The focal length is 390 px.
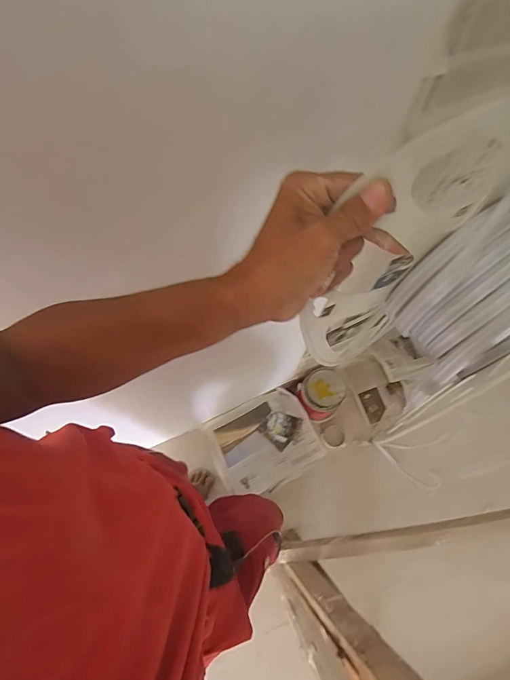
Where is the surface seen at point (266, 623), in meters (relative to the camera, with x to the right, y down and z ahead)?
(0.036, 0.857, 1.187)

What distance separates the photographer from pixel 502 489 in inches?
55.53

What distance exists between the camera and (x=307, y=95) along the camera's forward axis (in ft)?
1.282

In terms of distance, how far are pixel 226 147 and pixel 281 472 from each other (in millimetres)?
1077

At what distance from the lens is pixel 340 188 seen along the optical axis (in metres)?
0.280

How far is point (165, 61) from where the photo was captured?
0.293m

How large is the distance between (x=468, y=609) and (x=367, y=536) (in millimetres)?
573

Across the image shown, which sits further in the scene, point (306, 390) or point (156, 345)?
point (306, 390)

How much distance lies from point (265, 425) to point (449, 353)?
0.730 meters

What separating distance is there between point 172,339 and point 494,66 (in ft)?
1.496

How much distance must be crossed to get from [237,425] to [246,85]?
1.149 meters

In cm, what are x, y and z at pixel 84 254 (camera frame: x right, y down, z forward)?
(-28.2, -14.1, 64.8)

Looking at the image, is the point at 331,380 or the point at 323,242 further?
the point at 331,380

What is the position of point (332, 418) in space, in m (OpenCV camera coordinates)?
(0.278, 0.280, 1.404)

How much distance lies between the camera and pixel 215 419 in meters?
1.408

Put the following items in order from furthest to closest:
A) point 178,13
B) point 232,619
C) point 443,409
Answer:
point 443,409 > point 232,619 > point 178,13

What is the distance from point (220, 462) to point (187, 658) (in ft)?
3.609

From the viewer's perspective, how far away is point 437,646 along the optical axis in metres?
1.234

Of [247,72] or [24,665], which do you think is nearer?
[24,665]

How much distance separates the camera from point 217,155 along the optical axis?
16.63 inches

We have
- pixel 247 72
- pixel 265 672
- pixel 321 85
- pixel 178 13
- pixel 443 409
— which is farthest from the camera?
pixel 443 409

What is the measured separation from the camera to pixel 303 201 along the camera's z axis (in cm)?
27.7

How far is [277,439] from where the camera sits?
1319 mm
